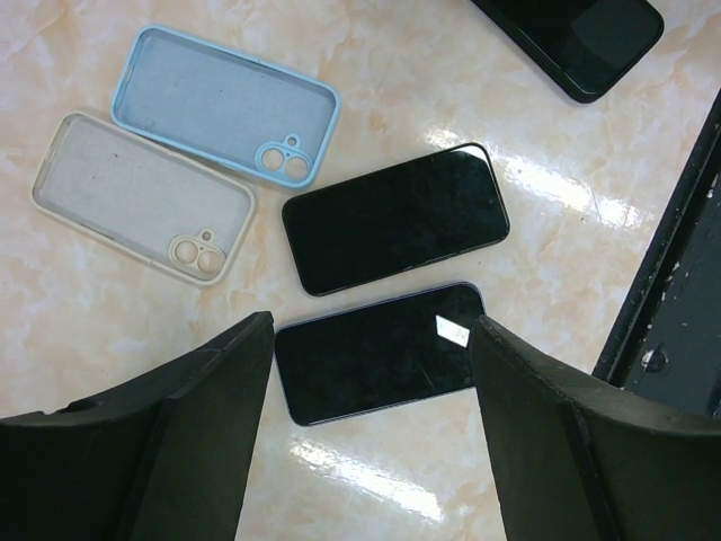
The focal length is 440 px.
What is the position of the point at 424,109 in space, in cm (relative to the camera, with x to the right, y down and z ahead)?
(4.1, -11.3, 30.7)

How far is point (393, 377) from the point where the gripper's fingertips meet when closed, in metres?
0.159

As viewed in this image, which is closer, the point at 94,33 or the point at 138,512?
the point at 138,512

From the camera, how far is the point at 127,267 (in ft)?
1.025

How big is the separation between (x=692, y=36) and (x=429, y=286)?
25.2 centimetres

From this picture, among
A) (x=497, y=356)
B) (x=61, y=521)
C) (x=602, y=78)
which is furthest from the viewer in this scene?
(x=602, y=78)

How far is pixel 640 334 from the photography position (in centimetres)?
30.3

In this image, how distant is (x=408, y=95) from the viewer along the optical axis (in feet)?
1.010

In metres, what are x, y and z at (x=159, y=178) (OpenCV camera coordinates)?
(-0.146, -0.065, 0.310)

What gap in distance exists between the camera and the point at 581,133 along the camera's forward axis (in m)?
0.305

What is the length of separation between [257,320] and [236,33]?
0.856 ft

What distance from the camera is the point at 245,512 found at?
31.0 cm

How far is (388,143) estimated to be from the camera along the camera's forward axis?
1.010 ft

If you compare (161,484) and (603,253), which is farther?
(603,253)

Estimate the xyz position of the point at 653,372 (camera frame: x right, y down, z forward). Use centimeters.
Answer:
(19.9, 7.0, 30.1)

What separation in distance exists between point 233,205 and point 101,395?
239 millimetres

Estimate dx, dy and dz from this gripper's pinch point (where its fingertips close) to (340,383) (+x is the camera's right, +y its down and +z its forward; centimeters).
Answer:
(-1.8, 5.7, 15.1)

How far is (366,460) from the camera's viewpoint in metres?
0.308

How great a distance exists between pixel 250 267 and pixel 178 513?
23.9cm

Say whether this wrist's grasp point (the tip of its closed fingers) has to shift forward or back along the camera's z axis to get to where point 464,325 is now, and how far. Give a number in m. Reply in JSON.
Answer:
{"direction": "forward", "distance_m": 0.147}

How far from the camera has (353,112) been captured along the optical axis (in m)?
0.309

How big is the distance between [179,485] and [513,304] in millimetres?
264

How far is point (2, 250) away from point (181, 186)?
141 mm

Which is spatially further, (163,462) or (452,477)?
(452,477)

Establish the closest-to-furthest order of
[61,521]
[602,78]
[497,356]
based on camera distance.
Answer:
1. [61,521]
2. [497,356]
3. [602,78]

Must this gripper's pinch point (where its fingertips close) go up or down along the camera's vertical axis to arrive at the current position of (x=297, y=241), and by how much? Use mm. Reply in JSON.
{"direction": "up", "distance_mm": 39}

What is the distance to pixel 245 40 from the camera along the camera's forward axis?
0.311 meters
